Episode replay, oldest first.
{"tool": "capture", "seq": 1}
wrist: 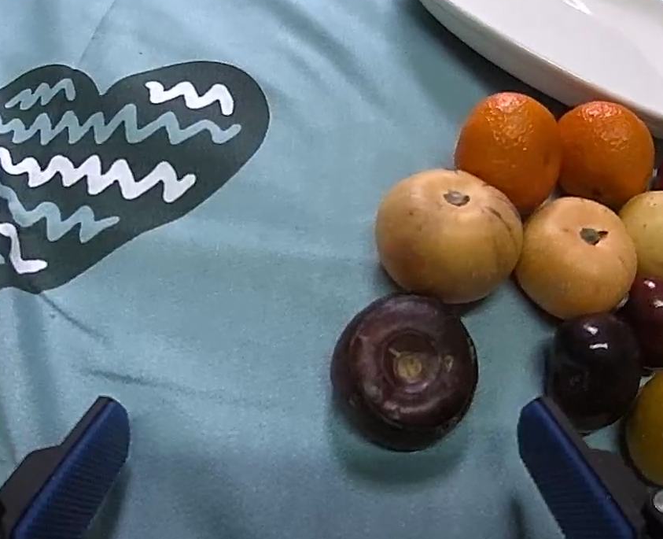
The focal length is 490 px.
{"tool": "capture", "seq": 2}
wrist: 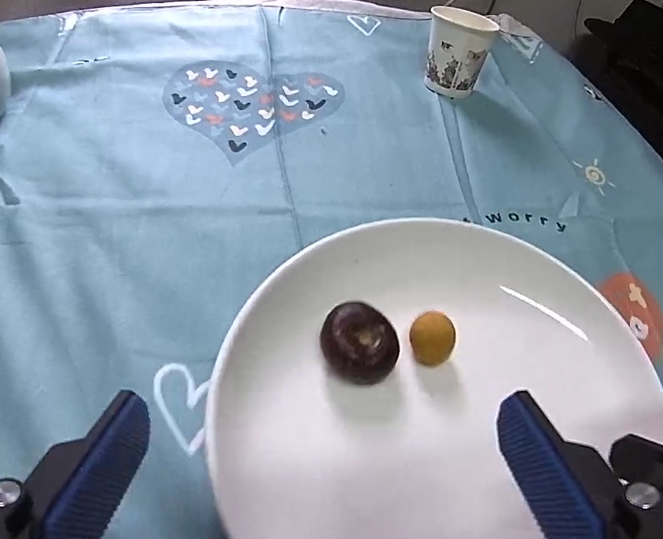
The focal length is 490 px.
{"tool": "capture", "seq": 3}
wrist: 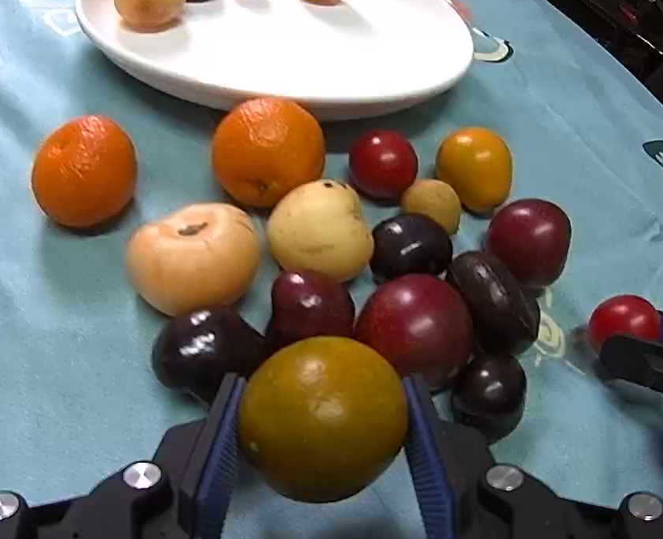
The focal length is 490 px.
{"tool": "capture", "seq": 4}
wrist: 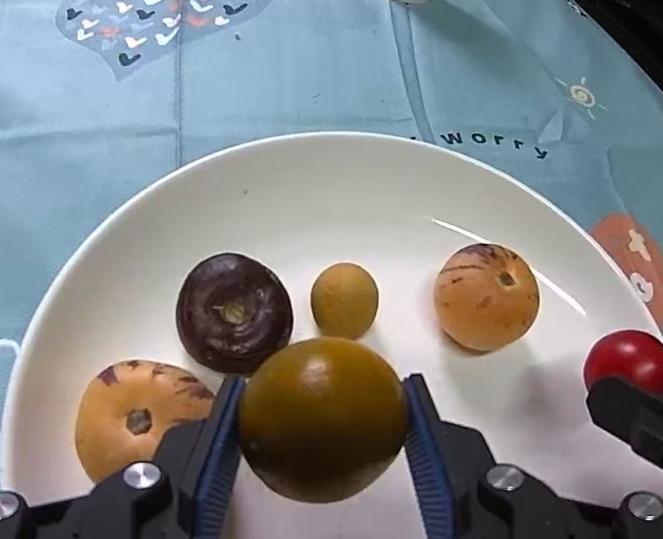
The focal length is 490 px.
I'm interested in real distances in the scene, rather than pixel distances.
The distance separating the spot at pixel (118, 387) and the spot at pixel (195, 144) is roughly 14.3 cm.
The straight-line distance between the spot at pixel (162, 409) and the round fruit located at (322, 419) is 5.5 cm.
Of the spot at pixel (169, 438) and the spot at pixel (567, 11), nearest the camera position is the spot at pixel (169, 438).
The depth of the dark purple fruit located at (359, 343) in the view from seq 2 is 23.7 cm.
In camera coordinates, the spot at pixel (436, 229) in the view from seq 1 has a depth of 13.3 cm.
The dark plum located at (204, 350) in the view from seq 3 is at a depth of 13.3 cm.
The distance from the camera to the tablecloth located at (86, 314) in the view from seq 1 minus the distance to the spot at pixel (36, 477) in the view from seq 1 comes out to 6.4 cm.
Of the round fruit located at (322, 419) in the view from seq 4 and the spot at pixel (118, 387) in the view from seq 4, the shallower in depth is the round fruit located at (322, 419) in the view from seq 4.
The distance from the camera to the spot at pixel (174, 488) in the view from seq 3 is 7.6 cm.
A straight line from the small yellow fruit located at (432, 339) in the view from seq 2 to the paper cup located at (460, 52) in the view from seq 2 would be 31.6 cm long.
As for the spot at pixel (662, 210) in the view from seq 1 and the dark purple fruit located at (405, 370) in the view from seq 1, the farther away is the spot at pixel (662, 210) in the view from seq 1.
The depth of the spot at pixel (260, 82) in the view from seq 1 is 20.3 cm.
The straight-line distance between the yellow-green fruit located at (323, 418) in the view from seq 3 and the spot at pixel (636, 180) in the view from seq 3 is 30.5 cm.
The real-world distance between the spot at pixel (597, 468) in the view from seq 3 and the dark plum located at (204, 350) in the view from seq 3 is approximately 15.2 cm.
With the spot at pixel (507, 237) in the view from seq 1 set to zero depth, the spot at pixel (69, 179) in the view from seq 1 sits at 3.0 cm.
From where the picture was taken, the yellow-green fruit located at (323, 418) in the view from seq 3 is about 9.4 cm away.
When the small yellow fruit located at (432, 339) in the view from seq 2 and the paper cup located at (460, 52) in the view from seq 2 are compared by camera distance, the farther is the paper cup.
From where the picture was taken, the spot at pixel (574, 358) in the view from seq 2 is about 27.2 cm away.
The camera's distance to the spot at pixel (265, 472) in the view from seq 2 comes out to 20.5 cm.
